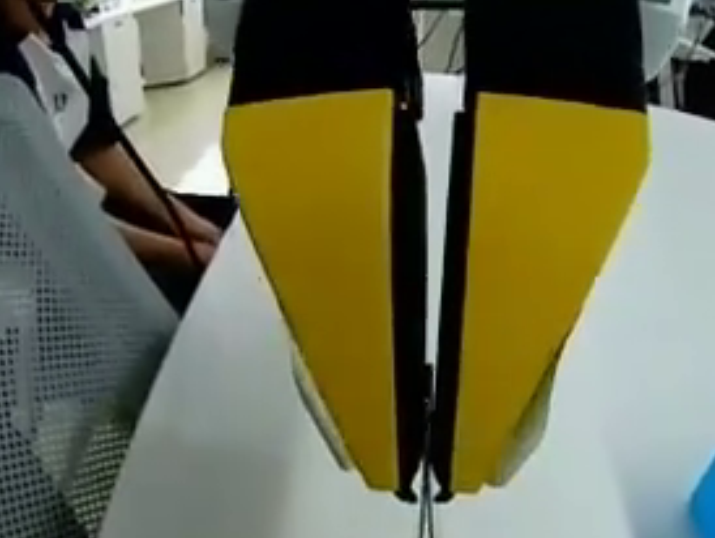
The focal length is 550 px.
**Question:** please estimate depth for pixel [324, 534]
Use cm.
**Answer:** 17.1

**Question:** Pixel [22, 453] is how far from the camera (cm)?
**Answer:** 18.4

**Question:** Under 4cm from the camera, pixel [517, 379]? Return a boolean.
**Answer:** false

